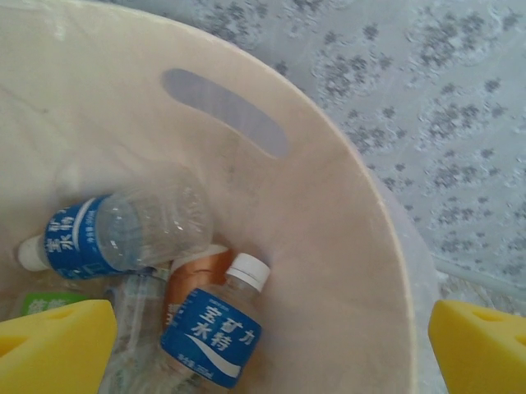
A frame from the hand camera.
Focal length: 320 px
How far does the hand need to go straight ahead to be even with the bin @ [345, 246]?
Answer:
0.07 metres
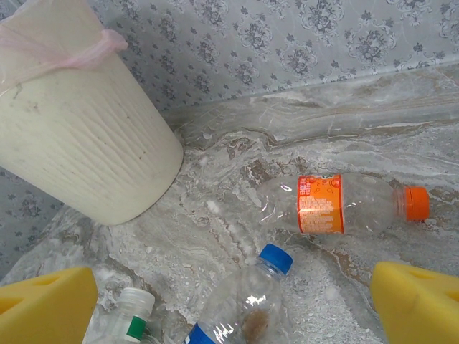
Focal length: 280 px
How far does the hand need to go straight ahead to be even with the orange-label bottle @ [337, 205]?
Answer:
0.15 metres
